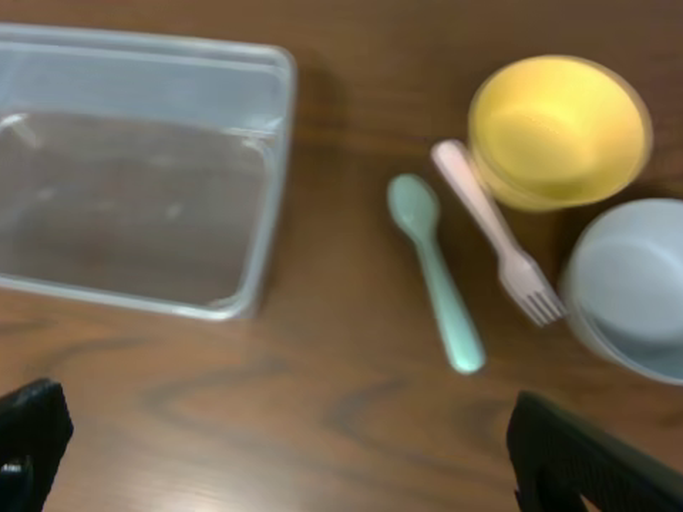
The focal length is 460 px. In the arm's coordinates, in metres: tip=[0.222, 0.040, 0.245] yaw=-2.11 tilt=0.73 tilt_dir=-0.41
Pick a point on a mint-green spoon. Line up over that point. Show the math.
Mint-green spoon: pixel (410, 196)
Spot straight below the gripper: (321, 401)
Gap right in the image ≈ 0.073 m
Gap up in the image ≈ 0.156 m
Image right, in the arm's axes = (cos(yaw), sin(yaw)) = (cos(-2.11), sin(-2.11)) = (-0.513, -0.858)
Image up, in the arm's axes = (-sin(yaw), cos(yaw)) = (0.858, -0.513)
Move = gap right · image right + gap up · image up = 0.073 · (-0.513, -0.858) + 0.156 · (0.858, -0.513) = (0.096, -0.143) m
Target = tip + move = (0.222, 0.040) + (0.096, -0.143) = (0.318, -0.103) m
Distance to move = √(0.096² + (-0.143)²) = 0.172 m
Lined up already (within 0.02 m)? 0.172 ≥ 0.02, so no
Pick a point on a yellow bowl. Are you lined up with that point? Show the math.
Yellow bowl: pixel (559, 115)
Spot straight below the gripper: (321, 401)
Gap right in the image ≈ 0.197 m
Gap up in the image ≈ 0.223 m
Image right, in the arm's axes = (cos(yaw), sin(yaw)) = (cos(-2.11), sin(-2.11)) = (-0.513, -0.858)
Image up, in the arm's axes = (-sin(yaw), cos(yaw)) = (0.858, -0.513)
Move = gap right · image right + gap up · image up = 0.197 · (-0.513, -0.858) + 0.223 · (0.858, -0.513) = (0.090, -0.283) m
Target = tip + move = (0.222, 0.040) + (0.090, -0.283) = (0.312, -0.243) m
Distance to move = √(0.090² + (-0.283)²) = 0.297 m
Lined up (within 0.02 m)? 0.297 ≥ 0.02, so no
